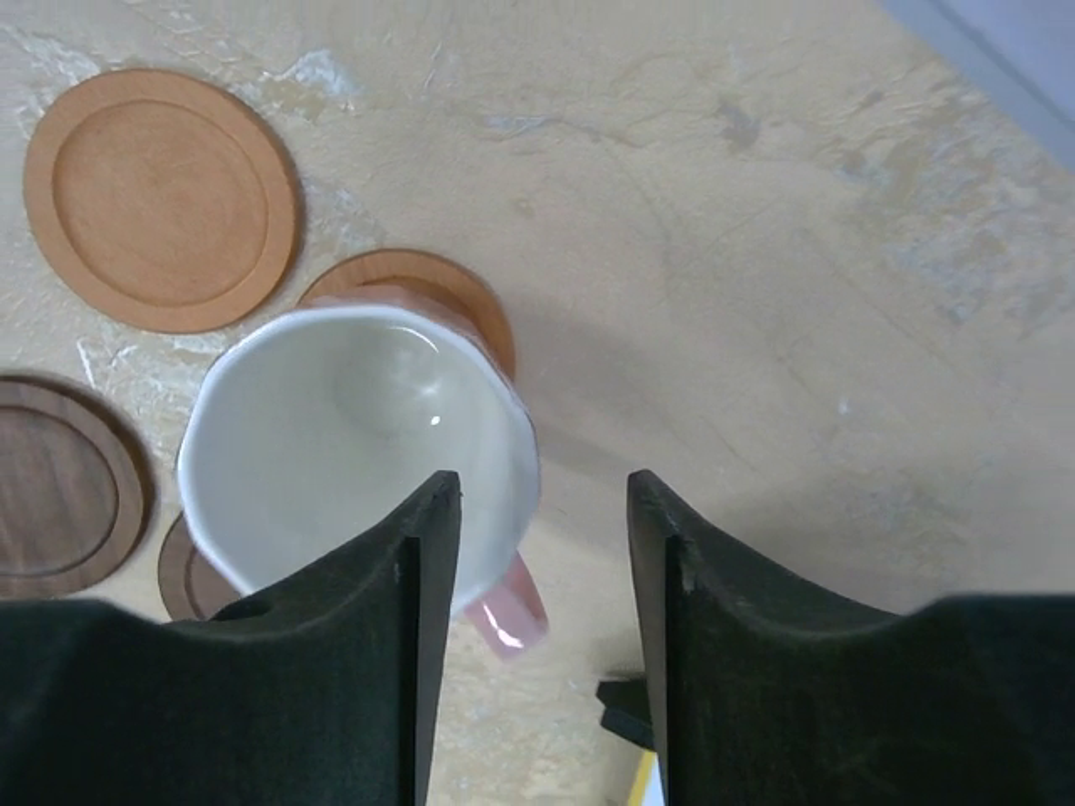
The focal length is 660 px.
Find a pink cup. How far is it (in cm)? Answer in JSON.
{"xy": [353, 440], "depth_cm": 25.2}
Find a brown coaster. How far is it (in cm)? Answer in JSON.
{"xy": [429, 282], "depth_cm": 25.7}
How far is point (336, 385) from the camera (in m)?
0.26
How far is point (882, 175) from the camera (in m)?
0.28
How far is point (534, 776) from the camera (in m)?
0.33
